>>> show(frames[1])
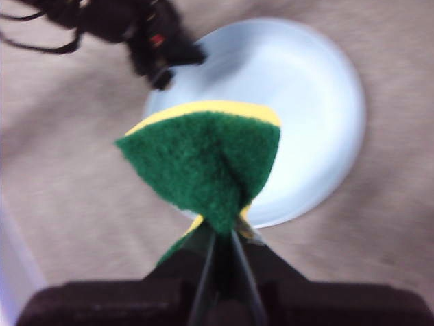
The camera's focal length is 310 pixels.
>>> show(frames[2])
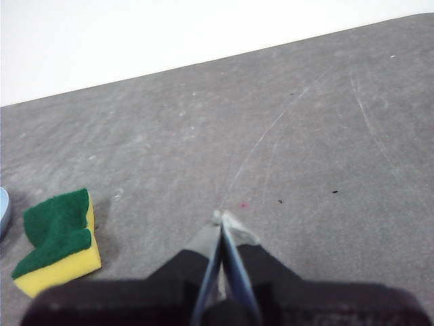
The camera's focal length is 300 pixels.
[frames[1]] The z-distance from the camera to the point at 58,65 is 41.1 cm.
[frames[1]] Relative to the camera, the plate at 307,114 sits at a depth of 30.3 cm.
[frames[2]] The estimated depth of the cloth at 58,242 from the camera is 27.0 cm.
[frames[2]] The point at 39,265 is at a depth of 25.6 cm.
